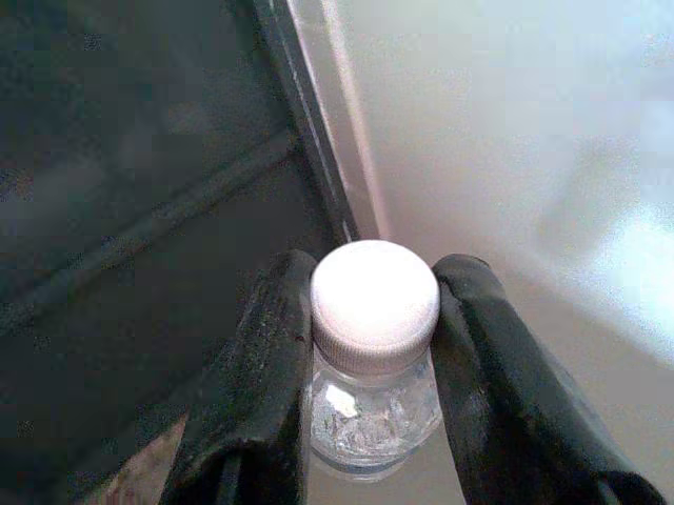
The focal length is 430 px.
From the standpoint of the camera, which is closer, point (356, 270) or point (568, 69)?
point (356, 270)

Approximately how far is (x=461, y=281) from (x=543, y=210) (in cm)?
42.0

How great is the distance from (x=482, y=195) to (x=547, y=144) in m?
0.134

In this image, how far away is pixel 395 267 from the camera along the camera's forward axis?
3.52 inches

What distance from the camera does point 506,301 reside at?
0.075 meters

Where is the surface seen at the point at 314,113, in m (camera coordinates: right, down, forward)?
(-0.046, -0.246, 0.754)

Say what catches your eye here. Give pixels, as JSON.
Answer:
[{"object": "clear plastic bottle", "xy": [372, 405]}]

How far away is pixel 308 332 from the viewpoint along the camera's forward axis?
7.2 cm

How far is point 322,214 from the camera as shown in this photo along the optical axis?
925 mm

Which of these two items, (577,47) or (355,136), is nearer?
(577,47)

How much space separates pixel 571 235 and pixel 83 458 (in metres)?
0.991

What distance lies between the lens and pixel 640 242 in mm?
374

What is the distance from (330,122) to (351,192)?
16.1cm

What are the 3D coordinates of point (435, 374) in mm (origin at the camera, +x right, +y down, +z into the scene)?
(20, 26, 87)

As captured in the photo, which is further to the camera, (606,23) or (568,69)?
(568,69)

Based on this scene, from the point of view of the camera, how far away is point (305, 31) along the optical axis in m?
0.632

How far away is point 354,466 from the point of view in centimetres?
11.1

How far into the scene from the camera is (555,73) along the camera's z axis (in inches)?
13.43
